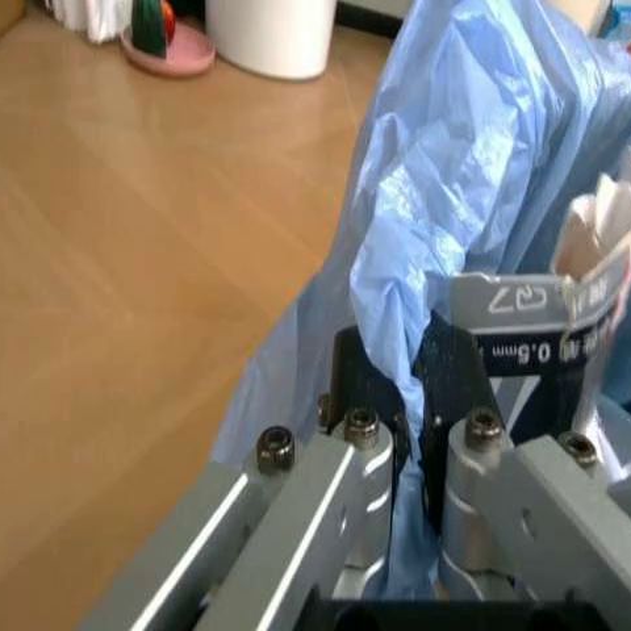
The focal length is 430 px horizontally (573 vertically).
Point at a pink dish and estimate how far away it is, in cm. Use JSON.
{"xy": [191, 53], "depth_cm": 101.5}
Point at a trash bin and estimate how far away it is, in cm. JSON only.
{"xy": [276, 38], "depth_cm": 105.6}
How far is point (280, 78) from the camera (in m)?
1.107
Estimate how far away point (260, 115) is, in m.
0.972
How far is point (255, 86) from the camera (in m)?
1.052
